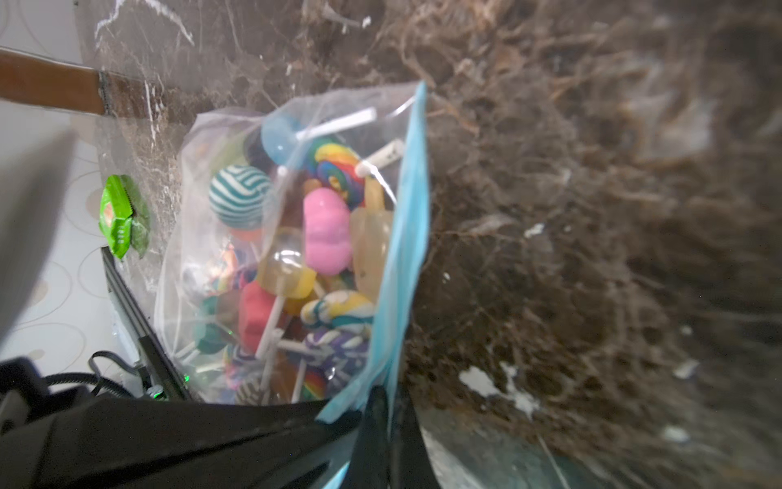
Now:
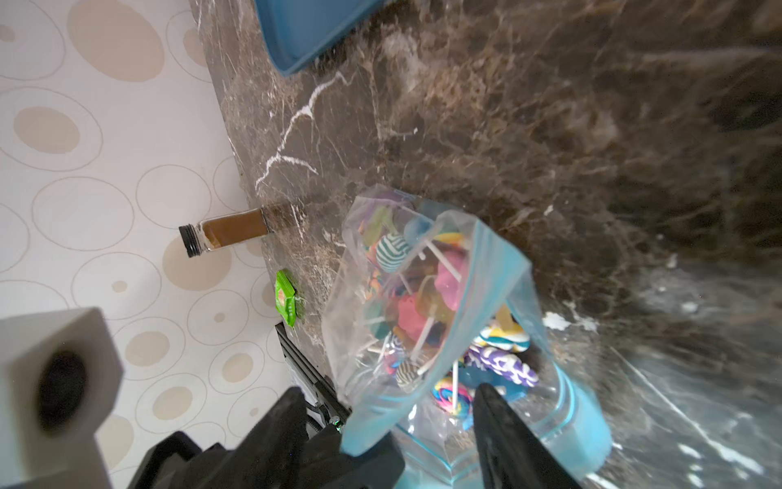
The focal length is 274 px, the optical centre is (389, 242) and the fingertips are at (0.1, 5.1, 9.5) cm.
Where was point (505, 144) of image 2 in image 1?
[507, 99]
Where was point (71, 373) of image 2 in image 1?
out of view
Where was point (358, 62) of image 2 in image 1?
out of view
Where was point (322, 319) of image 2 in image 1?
[163, 262]
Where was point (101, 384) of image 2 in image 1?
out of view
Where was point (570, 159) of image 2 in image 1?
[604, 162]
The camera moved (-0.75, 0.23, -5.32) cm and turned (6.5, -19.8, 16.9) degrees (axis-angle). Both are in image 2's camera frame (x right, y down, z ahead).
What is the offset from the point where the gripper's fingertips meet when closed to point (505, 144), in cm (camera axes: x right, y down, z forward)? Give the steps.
Same point in image 1: (507, 99)
Lens distortion: small
Corrected for the turn = (507, 99) rotated by (-6.5, 19.8, -16.9) degrees = (575, 66)
Shift in y = 66 − 144 = -78 px
Pixels from centre = 66 − 242 = -176 px
Depth = (focal length × move down − pixels from centre × move ahead) ÷ shift = (274 × 0.23 − (-176) × (-5.32)) ÷ (-78) = (63.02 − 936.32) ÷ (-78) = -873.3 ÷ (-78) = 11.2 cm
Right of the camera ≈ 4.7 cm
Down from the camera ≈ -3.7 cm
From the fingertips = (right, down, depth) − fingertips = (4.7, -3.7, 11.2) − (0.1, 5.1, 9.5) = (4.6, -8.8, 1.7) cm
Between the fingers? no
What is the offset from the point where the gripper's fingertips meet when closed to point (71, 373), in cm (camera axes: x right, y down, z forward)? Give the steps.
Same point in image 1: out of view, so can't triangulate
Depth by eye ≈ 7.9 cm
Right of the camera ≈ -9.2 cm
Down from the camera ≈ 3.5 cm
From the fingertips = (right, down, depth) − fingertips = (-9.2, 3.5, 7.9) − (0.1, 5.1, 9.5) = (-9.3, -1.6, -1.6) cm
Between the fingers? no
